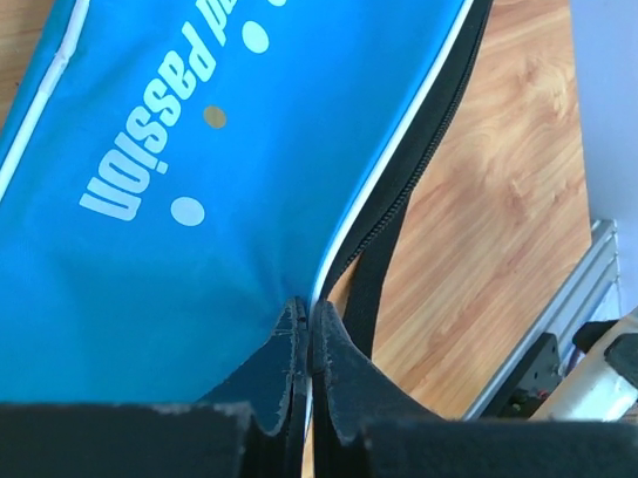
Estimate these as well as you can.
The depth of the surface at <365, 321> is 279 mm.
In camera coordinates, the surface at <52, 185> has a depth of 142 mm.
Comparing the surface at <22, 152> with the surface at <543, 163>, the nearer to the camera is the surface at <22, 152>.
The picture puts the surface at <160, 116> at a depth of 156 mm.
